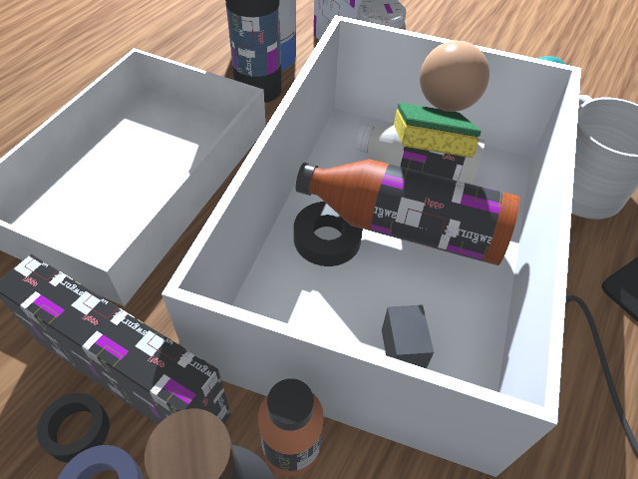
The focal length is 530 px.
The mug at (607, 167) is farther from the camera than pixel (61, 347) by 0.106 metres.
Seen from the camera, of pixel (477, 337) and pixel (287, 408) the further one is pixel (477, 337).
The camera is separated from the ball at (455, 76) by 0.491 metres.
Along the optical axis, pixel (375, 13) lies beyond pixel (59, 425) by 0.203 metres.
